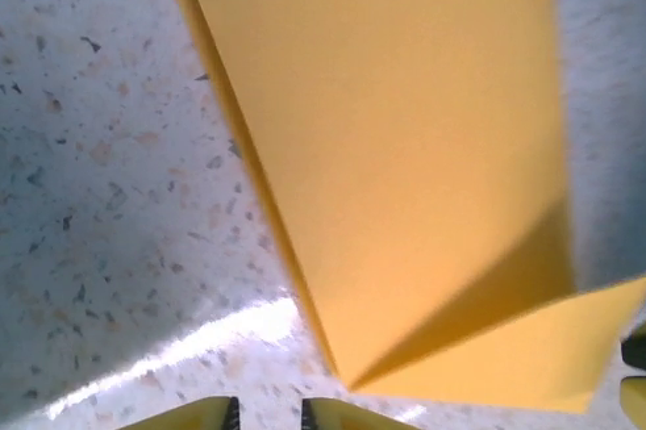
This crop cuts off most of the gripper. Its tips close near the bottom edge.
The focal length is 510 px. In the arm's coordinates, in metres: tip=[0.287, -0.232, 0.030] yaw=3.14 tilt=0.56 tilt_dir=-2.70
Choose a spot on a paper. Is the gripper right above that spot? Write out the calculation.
Paper: at (382, 51)
Spot straight below the gripper: (212, 360)
Offset right in the picture: about 0.044 m
Offset up in the picture: about 0.068 m
Picture right, in the arm's axes = (cos(yaw), sin(yaw)) = (cos(3.14), sin(3.14)) = (-1.000, 0.002)
Picture up, in the arm's axes = (-sin(yaw), cos(yaw)) = (-0.002, -1.000)
Move = offset right * picture right + offset up * picture up = 0.044 * (-1.000, 0.002) + 0.068 * (-0.002, -1.000) = (-0.044, -0.068) m
Target = tip + move = (0.287, -0.232) + (-0.044, -0.068) = (0.243, -0.300) m
Distance to move = sqrt((-0.044)^2 + (-0.068)^2) = 0.081 m
Lined up (within 0.02 m)? 0.081 >= 0.02, so no
